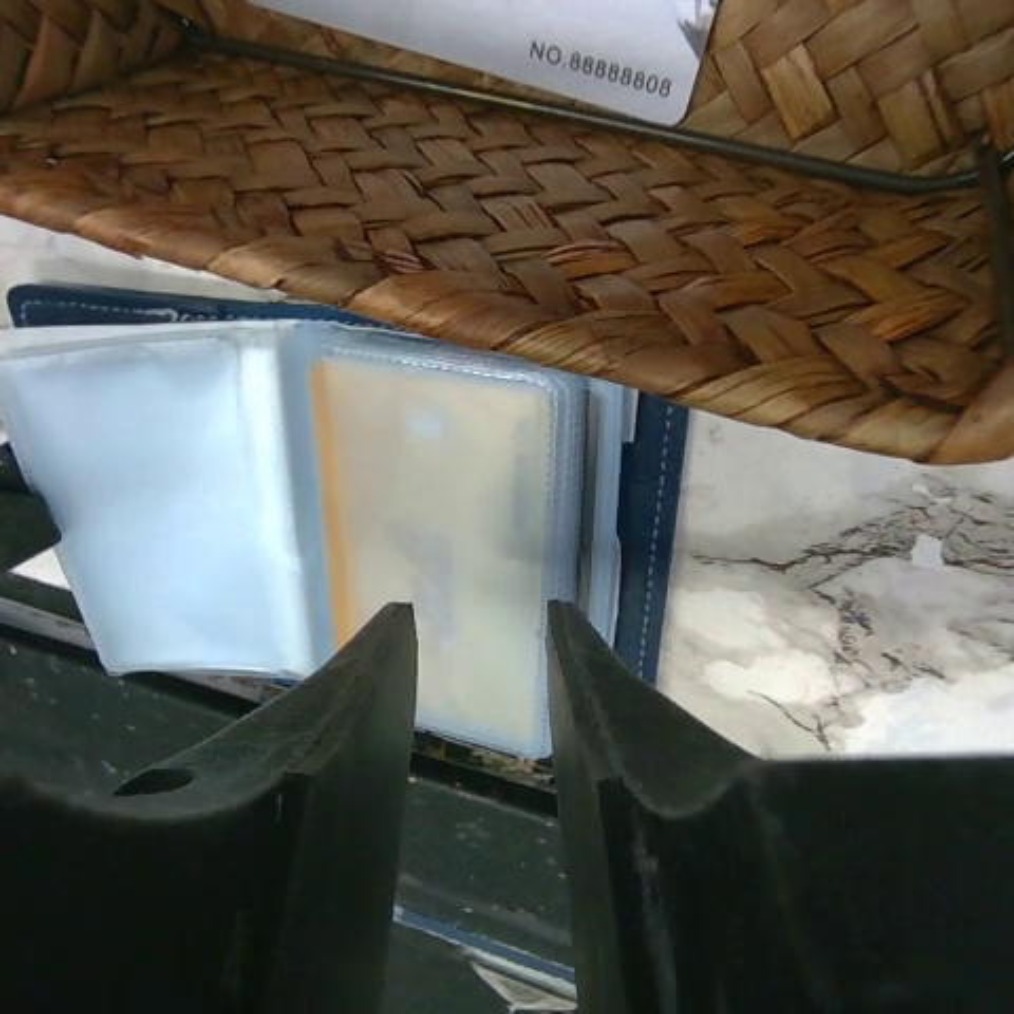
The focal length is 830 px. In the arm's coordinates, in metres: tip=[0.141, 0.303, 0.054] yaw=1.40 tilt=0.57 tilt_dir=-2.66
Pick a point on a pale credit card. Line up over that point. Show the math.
Pale credit card: at (613, 53)
Where the gripper would land: (529, 557)
Error right in the picture ≈ 0.013 m
Error up in the picture ≈ 0.091 m
Picture right, in the arm's axes = (cos(yaw), sin(yaw)) = (cos(1.40), sin(1.40)) = (0.170, 0.985)
Picture up, in the arm's axes = (-sin(yaw), cos(yaw)) = (-0.985, 0.170)
Move = error right · picture right + error up · picture up = 0.013 · (0.170, 0.985) + 0.091 · (-0.985, 0.170) = (-0.087, 0.028) m
Target = tip + move = (0.141, 0.303) + (-0.087, 0.028) = (0.054, 0.331) m
Distance to move = √((-0.087)² + 0.028²) = 0.091 m
Lined up before moving (within 0.02 m)? 0.091 ≥ 0.02, so no
